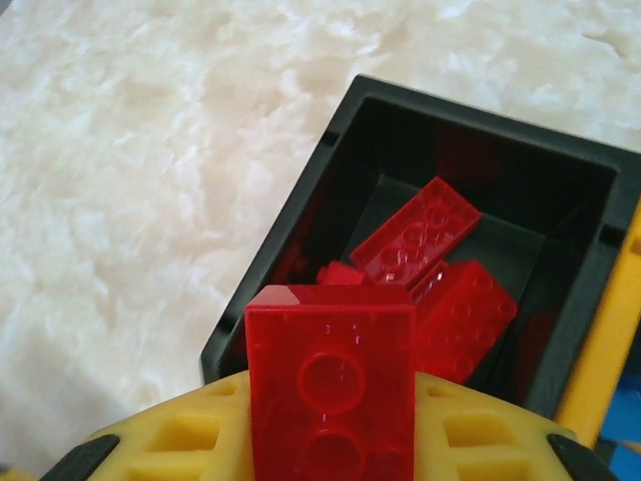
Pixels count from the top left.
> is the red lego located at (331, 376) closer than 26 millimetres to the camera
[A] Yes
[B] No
[B] No
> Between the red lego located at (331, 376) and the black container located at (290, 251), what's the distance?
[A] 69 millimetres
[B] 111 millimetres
[B] 111 millimetres
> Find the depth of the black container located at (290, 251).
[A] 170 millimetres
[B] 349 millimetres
[A] 170 millimetres
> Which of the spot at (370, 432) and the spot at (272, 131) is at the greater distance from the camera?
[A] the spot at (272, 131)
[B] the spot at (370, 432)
[A] the spot at (272, 131)
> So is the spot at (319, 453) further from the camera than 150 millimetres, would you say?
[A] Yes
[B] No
[B] No
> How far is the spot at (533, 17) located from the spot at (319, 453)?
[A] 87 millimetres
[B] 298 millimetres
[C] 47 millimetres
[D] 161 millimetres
[B] 298 millimetres
